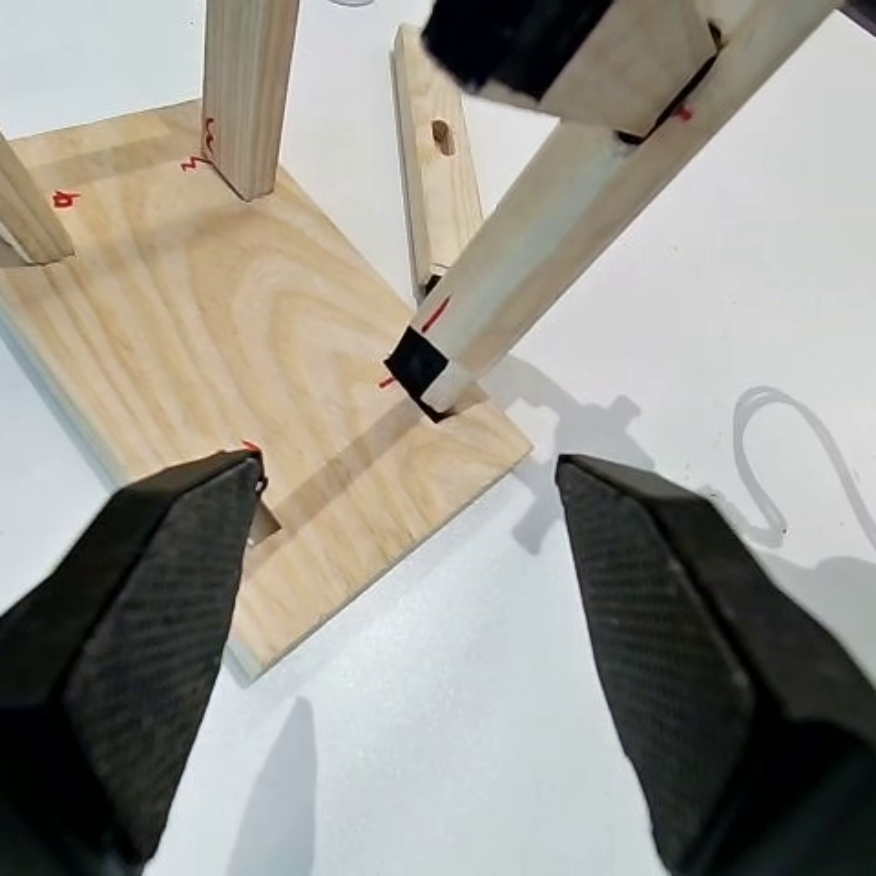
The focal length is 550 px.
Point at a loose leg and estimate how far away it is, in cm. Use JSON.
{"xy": [433, 165], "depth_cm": 30.4}
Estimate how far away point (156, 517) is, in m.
0.068
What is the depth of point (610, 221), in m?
0.167
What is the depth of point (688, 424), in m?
0.294
